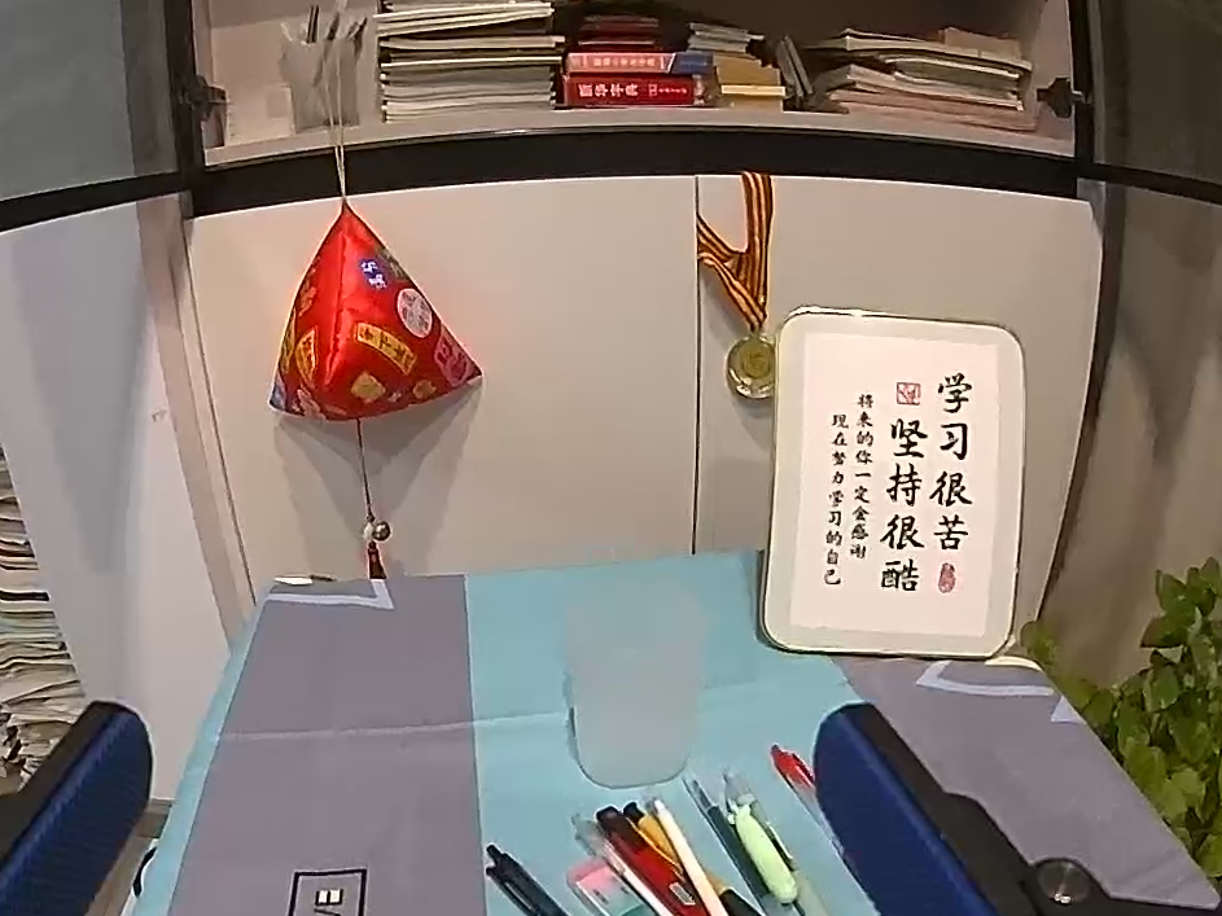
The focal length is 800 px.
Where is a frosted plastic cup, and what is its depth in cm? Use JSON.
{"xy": [635, 629], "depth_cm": 42.6}
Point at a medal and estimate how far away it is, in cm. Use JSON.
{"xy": [736, 271], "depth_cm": 75.5}
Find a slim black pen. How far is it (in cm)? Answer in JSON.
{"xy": [506, 873], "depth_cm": 37.6}
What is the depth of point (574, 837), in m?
0.397
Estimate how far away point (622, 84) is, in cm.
71.0
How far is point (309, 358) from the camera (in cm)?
65.2
